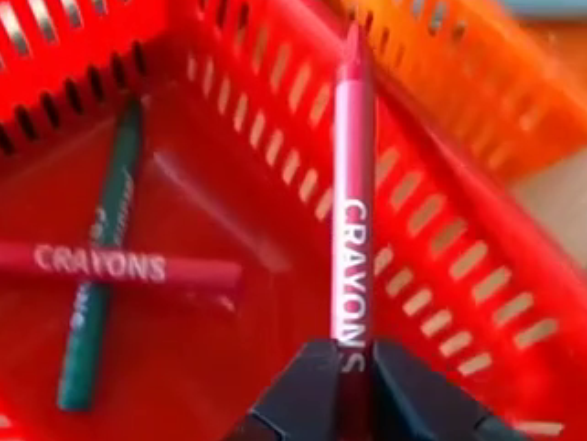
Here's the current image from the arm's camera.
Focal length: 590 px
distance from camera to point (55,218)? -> 16.0 cm
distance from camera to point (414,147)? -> 12.6 cm
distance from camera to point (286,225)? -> 16.7 cm
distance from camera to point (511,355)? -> 13.2 cm
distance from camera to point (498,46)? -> 14.1 cm
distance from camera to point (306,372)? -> 8.7 cm
